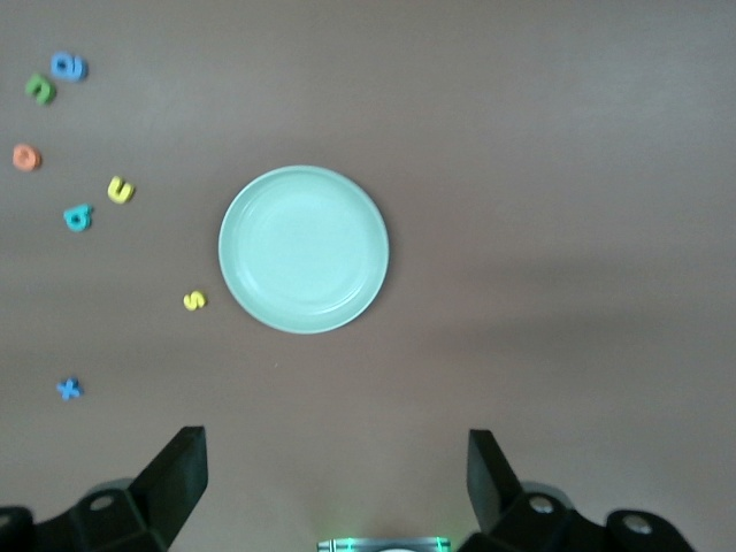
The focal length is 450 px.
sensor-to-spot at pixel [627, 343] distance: 57.5 cm
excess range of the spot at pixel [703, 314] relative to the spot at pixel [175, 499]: 43.9 cm
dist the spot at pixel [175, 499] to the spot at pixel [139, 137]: 49.7 cm
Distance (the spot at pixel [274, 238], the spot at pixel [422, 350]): 23.5 cm
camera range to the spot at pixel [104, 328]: 57.1 cm
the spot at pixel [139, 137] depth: 51.3 cm
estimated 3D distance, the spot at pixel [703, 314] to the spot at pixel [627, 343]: 10.0 cm
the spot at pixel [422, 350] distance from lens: 57.7 cm
